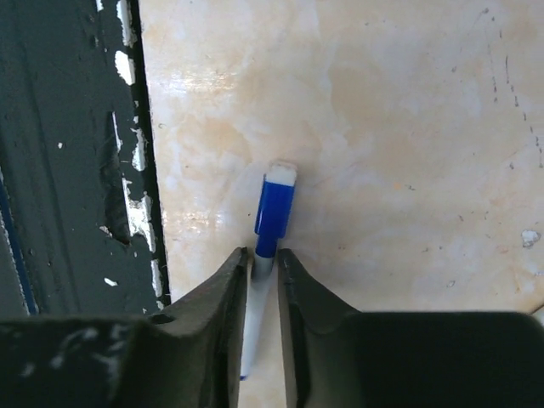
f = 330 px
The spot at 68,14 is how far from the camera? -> 12 cm
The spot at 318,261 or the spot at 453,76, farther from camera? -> the spot at 318,261
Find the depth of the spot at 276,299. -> 16 cm
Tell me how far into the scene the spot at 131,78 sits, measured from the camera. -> 13 cm
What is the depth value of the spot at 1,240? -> 14 cm
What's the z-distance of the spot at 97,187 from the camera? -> 14 cm
